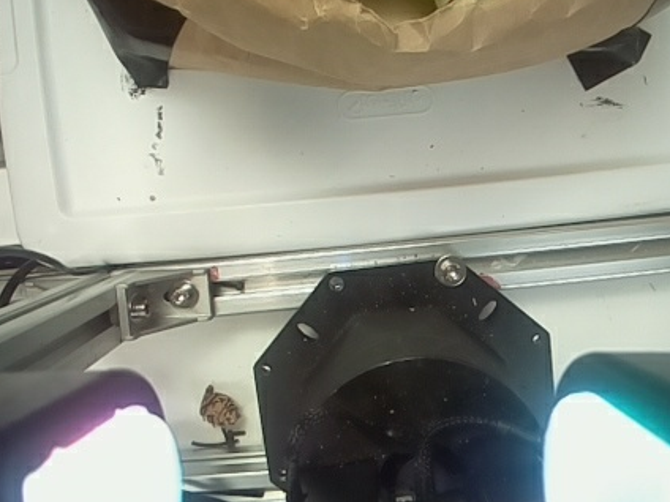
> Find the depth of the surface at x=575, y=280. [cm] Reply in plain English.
I'd estimate 29.6 centimeters.
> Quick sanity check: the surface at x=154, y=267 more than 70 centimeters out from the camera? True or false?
False
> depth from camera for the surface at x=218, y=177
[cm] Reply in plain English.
The surface at x=218, y=177 sits about 29.4 centimeters away.
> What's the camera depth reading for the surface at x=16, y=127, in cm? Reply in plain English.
Around 29.5 centimeters.
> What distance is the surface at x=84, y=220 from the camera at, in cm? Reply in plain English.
It's about 30.0 centimeters away.
